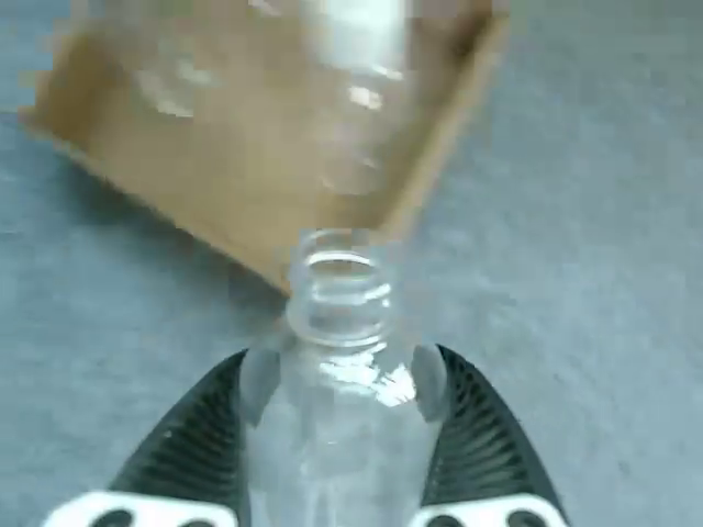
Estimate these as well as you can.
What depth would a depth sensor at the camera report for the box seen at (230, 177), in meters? 0.242 m.
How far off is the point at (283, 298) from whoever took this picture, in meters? 0.240 m.
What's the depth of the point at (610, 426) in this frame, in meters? 0.252 m.
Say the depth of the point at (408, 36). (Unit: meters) 0.253 m.
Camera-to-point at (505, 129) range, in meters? 0.259 m.
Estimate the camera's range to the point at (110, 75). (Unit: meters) 0.219 m.
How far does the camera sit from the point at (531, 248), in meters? 0.256 m.
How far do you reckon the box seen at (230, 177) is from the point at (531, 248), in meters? 0.156 m.
